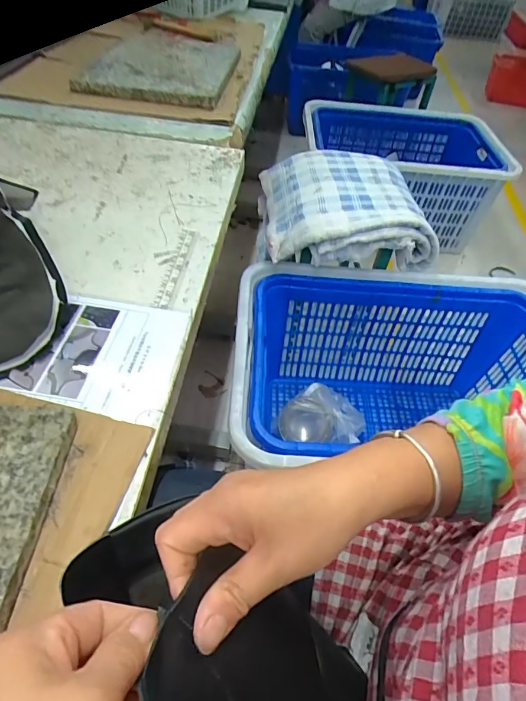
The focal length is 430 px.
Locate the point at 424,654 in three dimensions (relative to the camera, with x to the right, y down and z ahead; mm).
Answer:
(84, 158, 221)

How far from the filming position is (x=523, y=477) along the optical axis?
11.29 inches

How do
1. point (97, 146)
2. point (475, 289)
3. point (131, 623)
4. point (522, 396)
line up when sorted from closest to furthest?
point (131, 623)
point (522, 396)
point (97, 146)
point (475, 289)

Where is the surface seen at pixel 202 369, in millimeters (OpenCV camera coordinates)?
(-194, 60, 1363)

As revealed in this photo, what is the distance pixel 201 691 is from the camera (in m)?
0.215

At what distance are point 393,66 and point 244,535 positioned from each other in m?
2.237

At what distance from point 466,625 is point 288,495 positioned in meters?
0.100

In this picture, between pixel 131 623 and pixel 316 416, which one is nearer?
pixel 131 623

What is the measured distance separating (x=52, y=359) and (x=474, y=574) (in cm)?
40.5

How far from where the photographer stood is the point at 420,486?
0.872 feet

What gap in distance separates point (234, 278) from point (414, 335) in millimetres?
855

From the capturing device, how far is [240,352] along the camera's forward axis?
0.924m

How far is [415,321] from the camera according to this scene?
3.950ft

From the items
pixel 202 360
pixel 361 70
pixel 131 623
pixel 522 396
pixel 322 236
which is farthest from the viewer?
pixel 361 70

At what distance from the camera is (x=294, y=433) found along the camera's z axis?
45.64 inches

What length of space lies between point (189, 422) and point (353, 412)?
493 millimetres

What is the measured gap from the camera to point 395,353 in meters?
1.300

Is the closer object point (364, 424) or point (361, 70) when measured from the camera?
point (364, 424)

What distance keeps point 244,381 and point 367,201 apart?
59.1 cm

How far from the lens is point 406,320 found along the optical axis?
1199mm

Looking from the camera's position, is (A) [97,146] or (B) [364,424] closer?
(A) [97,146]

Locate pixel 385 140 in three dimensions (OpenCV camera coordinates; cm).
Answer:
(58.6, -100.9, 204.6)

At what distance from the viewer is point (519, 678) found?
13.9 cm
